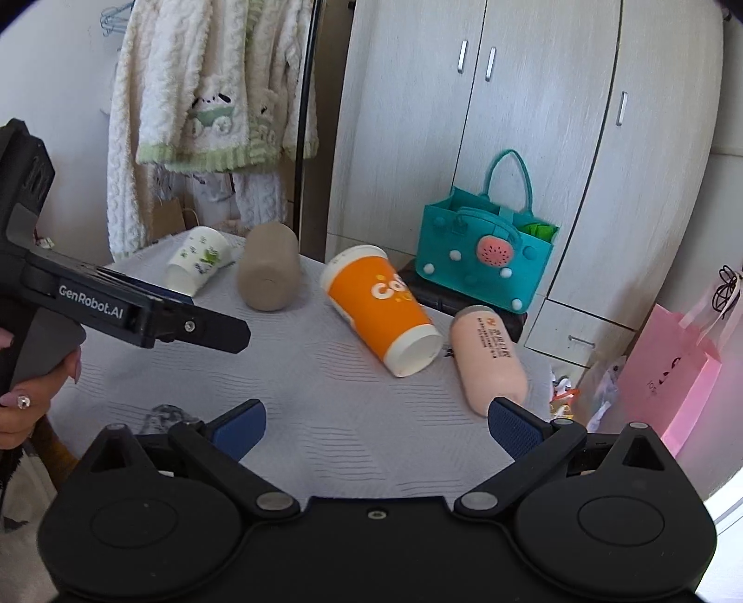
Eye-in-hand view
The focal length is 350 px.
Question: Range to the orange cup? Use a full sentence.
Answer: In this image, the depth of the orange cup is roughly 33.3 cm.

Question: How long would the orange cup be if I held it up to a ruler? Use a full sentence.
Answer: The longest visible dimension of the orange cup is 15.3 cm.

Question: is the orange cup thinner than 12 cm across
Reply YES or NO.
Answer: YES

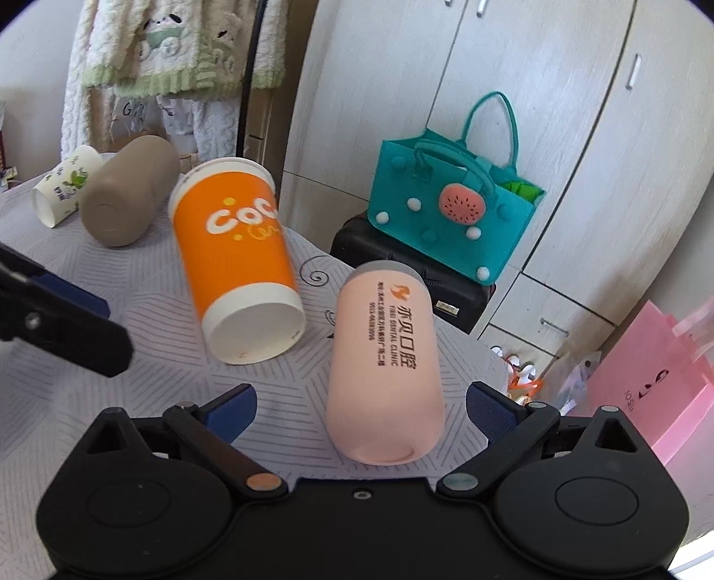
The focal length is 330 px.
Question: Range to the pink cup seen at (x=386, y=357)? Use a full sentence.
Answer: In this image, the depth of the pink cup seen at (x=386, y=357) is roughly 15.4 cm.

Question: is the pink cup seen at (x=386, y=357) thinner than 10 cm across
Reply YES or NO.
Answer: YES

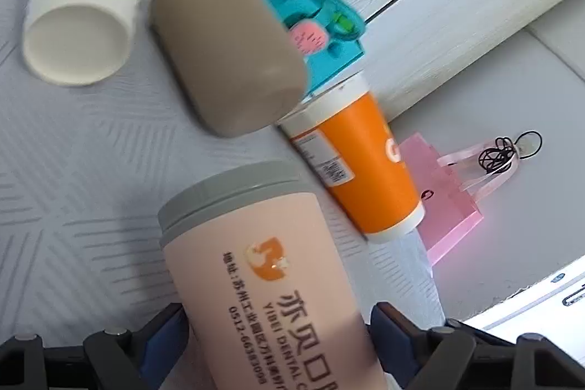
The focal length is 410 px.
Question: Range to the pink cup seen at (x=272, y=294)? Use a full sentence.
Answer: In this image, the depth of the pink cup seen at (x=272, y=294) is roughly 12.3 cm.

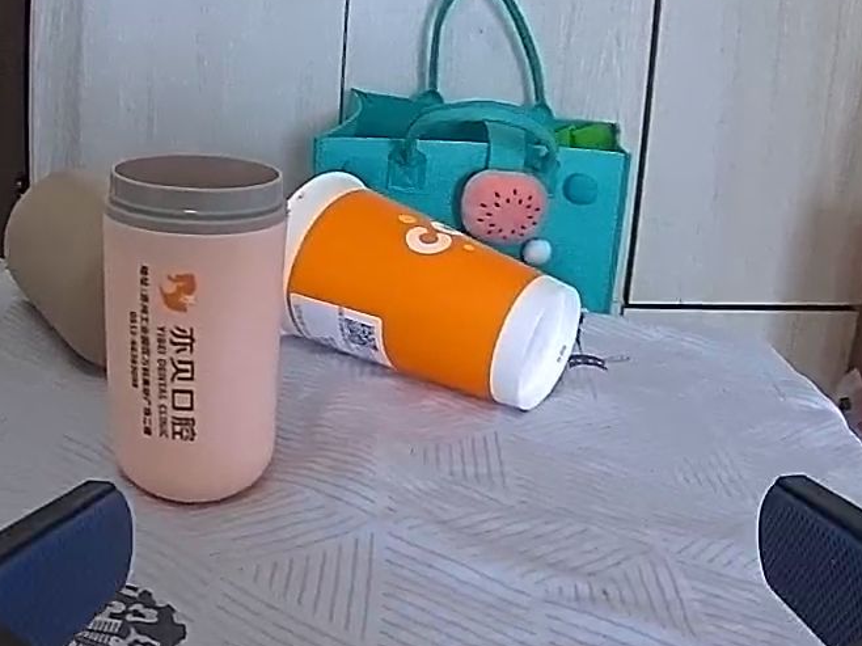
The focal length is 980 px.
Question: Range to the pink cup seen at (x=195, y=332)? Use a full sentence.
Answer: In this image, the depth of the pink cup seen at (x=195, y=332) is roughly 30.2 cm.

